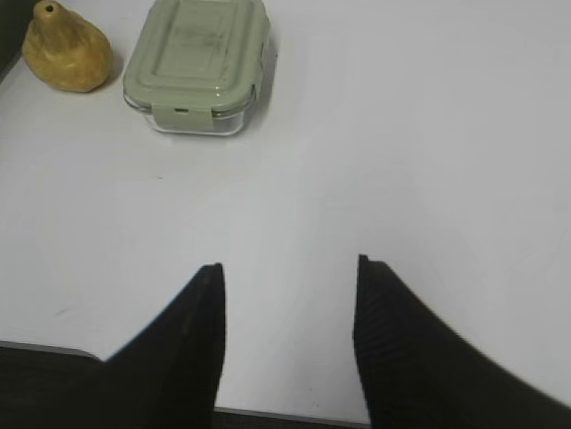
Operator: Distance from camera: which is greater, the surface at (363, 23) or the surface at (519, 297)?
Robot: the surface at (363, 23)
Operator: Which of the two, the surface at (374, 73) or the surface at (218, 234), is further from the camera?
Robot: the surface at (374, 73)
Operator: What is the Euclidean distance between the surface at (456, 54) and the surface at (218, 234)?
Robot: roughly 29.2 centimeters
Operator: In the actual world, the surface at (50, 22) is how far from the surface at (363, 23)?
Robot: roughly 28.8 centimeters
Operator: Is the surface at (456, 54) in excess of 20 centimeters from the lens? Write 1 for yes and 0 for no.
Robot: 1
Operator: Say the depth of the surface at (570, 156).
Robot: roughly 41.0 centimeters
Operator: Where along the depth axis is the surface at (50, 22), counting from the camera?
Robot: roughly 39.3 centimeters
Operator: Next, the distance between the surface at (374, 73) and the surface at (570, 156).
Robot: roughly 18.3 centimeters
